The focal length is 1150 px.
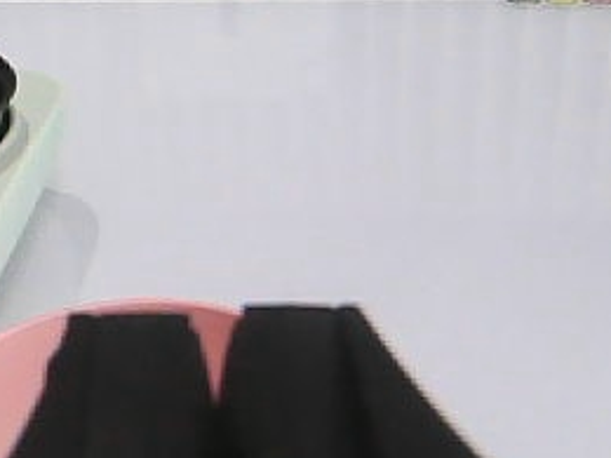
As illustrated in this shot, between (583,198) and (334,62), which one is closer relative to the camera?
(583,198)

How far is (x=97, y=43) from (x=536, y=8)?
0.33 metres

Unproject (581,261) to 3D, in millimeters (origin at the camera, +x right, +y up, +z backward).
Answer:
(123, -13, -545)

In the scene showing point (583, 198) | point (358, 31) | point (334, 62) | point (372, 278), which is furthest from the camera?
point (358, 31)

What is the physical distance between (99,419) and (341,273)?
437 millimetres

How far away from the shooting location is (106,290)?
20.14 inches

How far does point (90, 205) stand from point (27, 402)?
220 millimetres

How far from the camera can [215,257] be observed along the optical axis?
0.54 metres

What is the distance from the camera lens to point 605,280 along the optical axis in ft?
1.75

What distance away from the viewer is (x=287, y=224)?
22.44 inches

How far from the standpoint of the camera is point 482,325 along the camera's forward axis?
0.50 meters

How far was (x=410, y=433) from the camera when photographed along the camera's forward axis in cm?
9.4

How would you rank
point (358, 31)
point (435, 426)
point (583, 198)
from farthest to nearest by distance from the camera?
point (358, 31) > point (583, 198) > point (435, 426)

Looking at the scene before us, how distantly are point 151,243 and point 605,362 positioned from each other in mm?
206

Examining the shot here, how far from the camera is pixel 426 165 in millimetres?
633

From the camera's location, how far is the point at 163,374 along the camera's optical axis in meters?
0.10

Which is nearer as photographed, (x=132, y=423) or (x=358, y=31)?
(x=132, y=423)

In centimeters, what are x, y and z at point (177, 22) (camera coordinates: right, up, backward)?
(-9.4, 15.3, -84.5)

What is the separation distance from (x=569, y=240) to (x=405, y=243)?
7.6 centimetres

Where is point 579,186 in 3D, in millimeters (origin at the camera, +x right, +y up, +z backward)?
(139, 23, -613)

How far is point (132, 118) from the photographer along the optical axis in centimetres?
68.2

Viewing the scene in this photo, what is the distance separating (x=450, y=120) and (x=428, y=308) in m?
0.21

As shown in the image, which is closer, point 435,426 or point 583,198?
point 435,426
